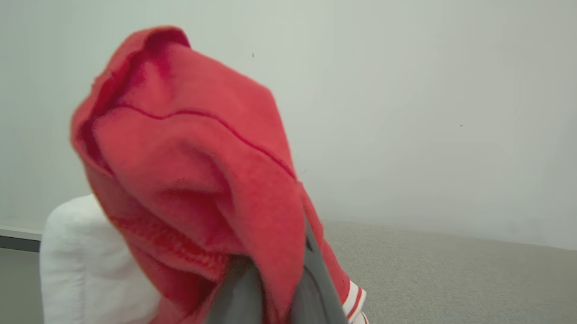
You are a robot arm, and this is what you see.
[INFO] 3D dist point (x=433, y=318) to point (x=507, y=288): 17 centimetres
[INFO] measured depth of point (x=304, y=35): 64 centimetres
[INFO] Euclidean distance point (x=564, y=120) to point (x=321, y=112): 66 centimetres
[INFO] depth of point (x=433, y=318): 33 centimetres
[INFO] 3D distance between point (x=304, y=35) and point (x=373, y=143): 30 centimetres
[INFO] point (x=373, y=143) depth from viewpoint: 73 centimetres
